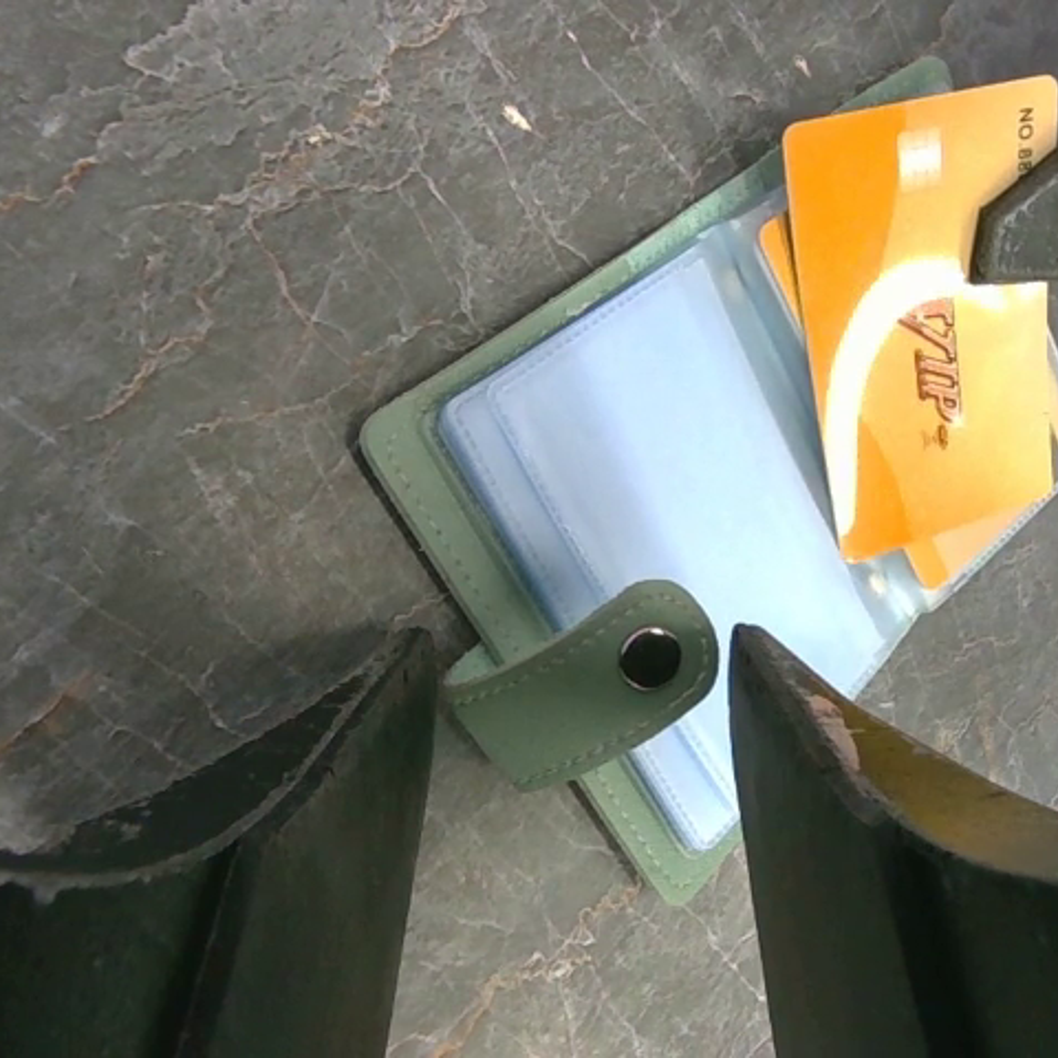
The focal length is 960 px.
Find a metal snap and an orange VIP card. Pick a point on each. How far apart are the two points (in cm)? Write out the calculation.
Metal snap: at (649, 649), depth ≈ 14.4 cm
Orange VIP card: at (929, 342), depth ≈ 18.9 cm
Gap in the image plane ≈ 8.0 cm
Depth gap = 18.9 - 14.4 = 4.5 cm
Total distance = √(gap in the image plane² + depth gap²) = √(8.0² + 4.5²) = 9.2 cm
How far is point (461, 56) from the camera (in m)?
0.157
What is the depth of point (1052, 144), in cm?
17.9
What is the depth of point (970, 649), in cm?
22.9
